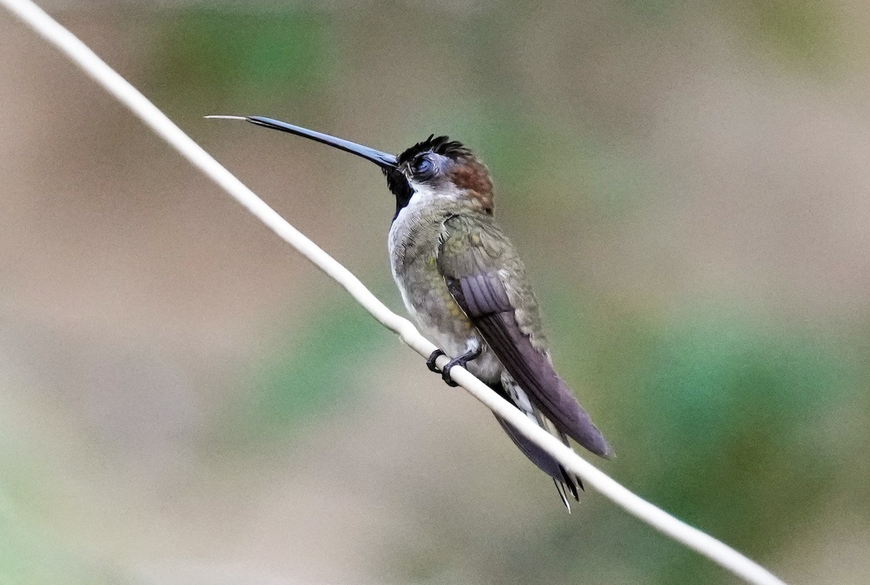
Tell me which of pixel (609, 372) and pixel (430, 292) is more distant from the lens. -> pixel (609, 372)
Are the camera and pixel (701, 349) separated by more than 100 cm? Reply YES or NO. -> NO
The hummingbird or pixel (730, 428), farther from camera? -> pixel (730, 428)
